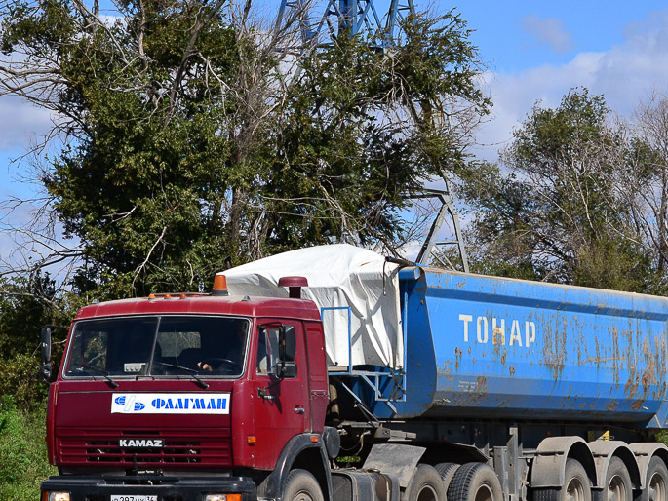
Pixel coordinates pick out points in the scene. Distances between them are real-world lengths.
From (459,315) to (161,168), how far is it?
11.3 meters

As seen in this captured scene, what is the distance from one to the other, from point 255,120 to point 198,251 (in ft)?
10.3

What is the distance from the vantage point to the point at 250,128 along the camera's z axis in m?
27.1

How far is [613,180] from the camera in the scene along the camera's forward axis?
151 ft

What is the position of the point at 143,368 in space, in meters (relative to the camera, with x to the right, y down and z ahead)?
(-1.90, 1.19, 13.07)

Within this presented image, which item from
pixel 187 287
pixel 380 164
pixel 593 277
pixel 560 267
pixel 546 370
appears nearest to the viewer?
pixel 546 370

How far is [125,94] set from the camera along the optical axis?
85.1 feet

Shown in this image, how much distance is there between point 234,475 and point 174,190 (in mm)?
13542

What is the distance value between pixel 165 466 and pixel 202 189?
542 inches

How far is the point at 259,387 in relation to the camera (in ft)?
42.8

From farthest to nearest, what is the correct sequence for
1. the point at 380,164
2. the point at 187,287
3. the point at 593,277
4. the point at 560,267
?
the point at 560,267 > the point at 593,277 > the point at 380,164 > the point at 187,287

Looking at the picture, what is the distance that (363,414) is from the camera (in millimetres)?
15289

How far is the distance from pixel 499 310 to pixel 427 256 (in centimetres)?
1097

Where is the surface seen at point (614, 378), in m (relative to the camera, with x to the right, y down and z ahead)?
(4.03, 1.84, 18.74)

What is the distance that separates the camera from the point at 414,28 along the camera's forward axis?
1155 inches

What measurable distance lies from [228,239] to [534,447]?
408 inches

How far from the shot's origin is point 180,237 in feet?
85.3

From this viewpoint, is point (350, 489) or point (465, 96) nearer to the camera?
point (350, 489)

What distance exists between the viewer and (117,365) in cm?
1320

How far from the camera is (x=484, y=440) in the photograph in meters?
16.9

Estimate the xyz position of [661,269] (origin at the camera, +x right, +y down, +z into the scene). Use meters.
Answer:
(11.06, 0.64, 44.15)

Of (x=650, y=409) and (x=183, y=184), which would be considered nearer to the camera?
(x=650, y=409)

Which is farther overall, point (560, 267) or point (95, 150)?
point (560, 267)
